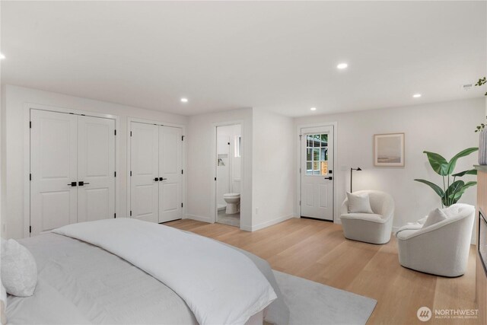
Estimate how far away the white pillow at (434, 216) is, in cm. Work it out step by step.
Endpoints: (422, 226), (446, 215)
Real size ≈ 31.0 cm
Size in pixels = sqrt((446 - 422)^2 + (226 - 215)^2) = 26 px
Focal length ≈ 260 px
Distance from the camera = focal length * real size / size in pixels = 260 * 31.0 / 26 = 310.0 cm
